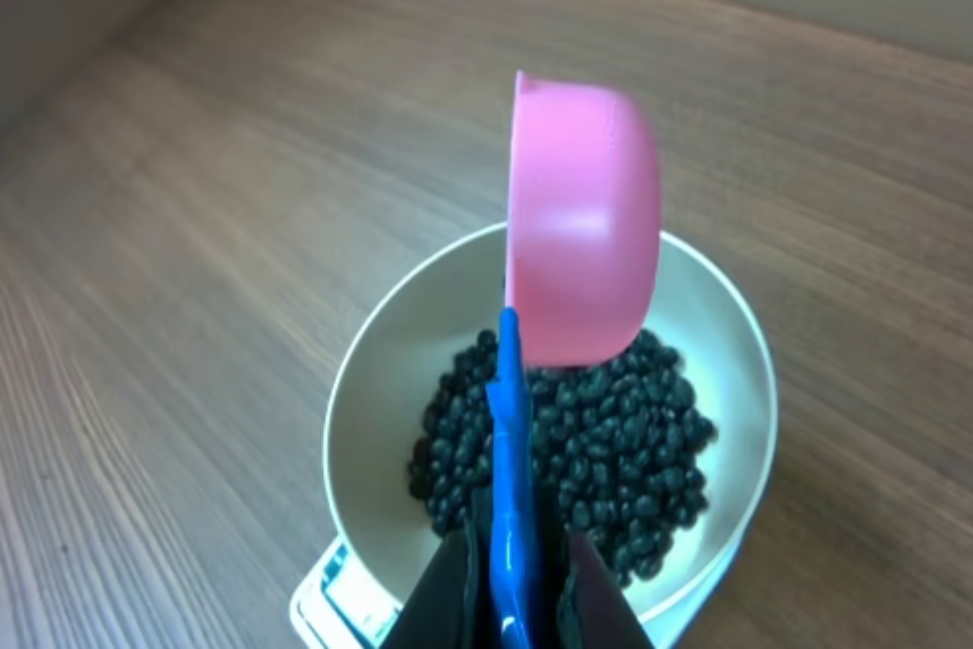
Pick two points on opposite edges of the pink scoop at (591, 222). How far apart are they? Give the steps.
Actual size: about 3.4 cm
Edges: (510, 219), (660, 225)
Size in the image = sqrt((660 - 510)^2 + (225 - 219)^2) = 150 px
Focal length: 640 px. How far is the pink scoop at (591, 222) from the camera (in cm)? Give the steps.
Depth = focal length * actual size / size in the image = 640 * 3.4 / 150 = 14.5 cm
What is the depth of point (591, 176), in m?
0.14
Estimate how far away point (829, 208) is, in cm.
35.0
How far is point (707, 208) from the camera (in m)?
0.37
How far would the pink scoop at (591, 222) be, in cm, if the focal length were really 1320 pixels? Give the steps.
Depth = focal length * actual size / size in the image = 1320 * 3.4 / 150 = 29.9 cm
